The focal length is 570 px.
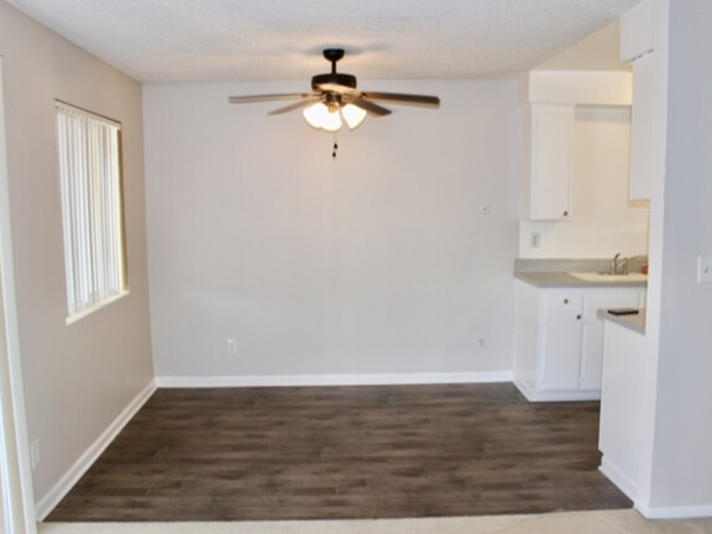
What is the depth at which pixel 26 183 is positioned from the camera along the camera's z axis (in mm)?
2757

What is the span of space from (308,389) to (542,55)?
10.1ft

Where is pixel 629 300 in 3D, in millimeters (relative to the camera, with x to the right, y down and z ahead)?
(2049, 254, 4240)

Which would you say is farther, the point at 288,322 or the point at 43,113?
the point at 288,322

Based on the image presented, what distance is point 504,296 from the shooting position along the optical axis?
4.79 meters

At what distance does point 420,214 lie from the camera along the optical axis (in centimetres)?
470

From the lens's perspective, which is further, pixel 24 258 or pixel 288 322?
pixel 288 322

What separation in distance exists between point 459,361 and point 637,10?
2.95 meters

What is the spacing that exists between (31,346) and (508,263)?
3519 mm

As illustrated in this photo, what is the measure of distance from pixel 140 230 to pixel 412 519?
9.99ft

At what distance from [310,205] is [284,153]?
18.6 inches

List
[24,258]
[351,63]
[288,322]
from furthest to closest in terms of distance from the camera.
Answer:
[288,322] > [351,63] > [24,258]

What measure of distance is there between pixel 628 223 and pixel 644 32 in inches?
87.8

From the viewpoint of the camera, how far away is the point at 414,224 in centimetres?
471

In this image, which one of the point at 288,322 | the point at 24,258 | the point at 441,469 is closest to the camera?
the point at 24,258

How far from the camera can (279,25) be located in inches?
121

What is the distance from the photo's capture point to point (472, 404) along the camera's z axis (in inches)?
172

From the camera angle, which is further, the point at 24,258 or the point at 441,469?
the point at 441,469

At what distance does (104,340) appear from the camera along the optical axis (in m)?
3.73

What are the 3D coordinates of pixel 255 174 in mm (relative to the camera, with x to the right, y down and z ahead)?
(-829, -757, 4645)

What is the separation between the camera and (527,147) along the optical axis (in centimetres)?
451

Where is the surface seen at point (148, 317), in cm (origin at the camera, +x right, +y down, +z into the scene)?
(-172, 42, 470)

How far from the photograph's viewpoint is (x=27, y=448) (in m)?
2.58
